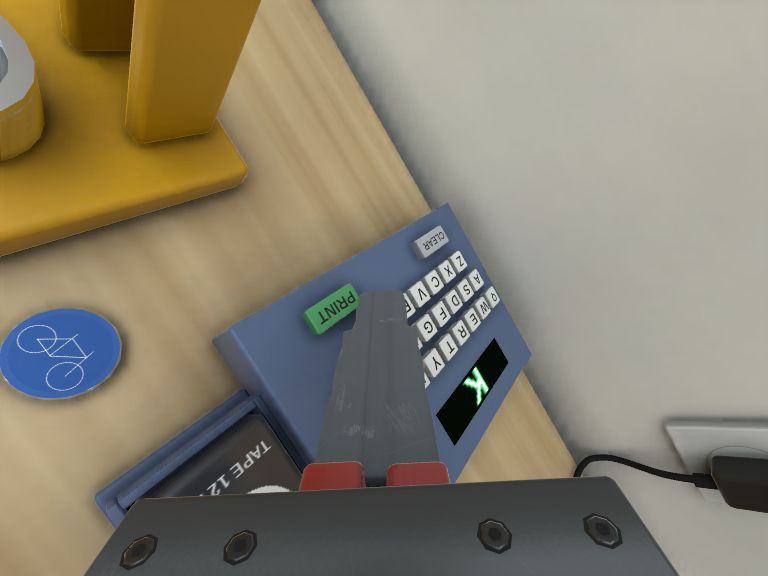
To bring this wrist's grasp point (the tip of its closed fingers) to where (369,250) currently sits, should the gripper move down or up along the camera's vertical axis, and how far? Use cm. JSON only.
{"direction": "up", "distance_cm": 3.3}

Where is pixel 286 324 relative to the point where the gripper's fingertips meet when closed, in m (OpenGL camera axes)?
(-0.048, -0.009, -0.004)

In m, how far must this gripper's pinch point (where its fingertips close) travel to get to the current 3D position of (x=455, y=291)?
0.097

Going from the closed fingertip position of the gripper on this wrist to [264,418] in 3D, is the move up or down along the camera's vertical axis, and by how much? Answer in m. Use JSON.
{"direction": "down", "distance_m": 0.052}

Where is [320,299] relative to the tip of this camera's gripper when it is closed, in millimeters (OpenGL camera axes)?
(-34, 3, -20)

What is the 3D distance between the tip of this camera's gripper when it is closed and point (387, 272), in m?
0.059

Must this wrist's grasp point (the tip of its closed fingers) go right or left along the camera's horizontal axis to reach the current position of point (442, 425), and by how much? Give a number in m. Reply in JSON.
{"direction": "right", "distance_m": 0.037}

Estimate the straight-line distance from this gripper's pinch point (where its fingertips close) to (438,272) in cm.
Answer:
9.1

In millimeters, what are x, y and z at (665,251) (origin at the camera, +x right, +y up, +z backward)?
(202, 26, -249)

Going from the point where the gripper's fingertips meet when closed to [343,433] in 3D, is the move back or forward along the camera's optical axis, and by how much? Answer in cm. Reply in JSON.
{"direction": "back", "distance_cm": 8.5}

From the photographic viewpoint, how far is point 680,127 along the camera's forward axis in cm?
21.5

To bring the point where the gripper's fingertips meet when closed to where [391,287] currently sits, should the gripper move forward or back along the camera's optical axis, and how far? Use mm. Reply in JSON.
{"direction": "forward", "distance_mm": 54}

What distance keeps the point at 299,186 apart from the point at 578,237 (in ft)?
0.727

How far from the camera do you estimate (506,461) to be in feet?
0.972

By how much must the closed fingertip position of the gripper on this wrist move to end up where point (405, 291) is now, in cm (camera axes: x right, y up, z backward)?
(1.5, 0.7, -6.1)

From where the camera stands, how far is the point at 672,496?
33.5 cm

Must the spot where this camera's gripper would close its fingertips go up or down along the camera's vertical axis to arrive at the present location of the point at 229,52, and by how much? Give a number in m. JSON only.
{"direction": "up", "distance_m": 0.106}

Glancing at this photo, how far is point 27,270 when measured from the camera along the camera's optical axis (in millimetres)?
146

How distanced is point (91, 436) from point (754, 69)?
0.371m

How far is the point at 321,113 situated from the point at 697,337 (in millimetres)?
335
